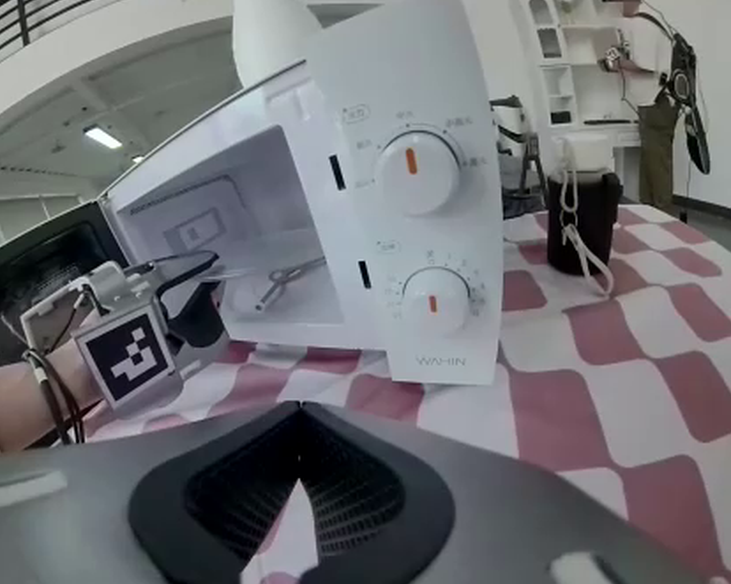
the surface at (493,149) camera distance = 11 cm
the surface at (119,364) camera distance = 11 cm
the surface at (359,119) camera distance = 12 cm
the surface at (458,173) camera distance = 11 cm
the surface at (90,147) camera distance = 208 cm
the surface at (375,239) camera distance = 15 cm
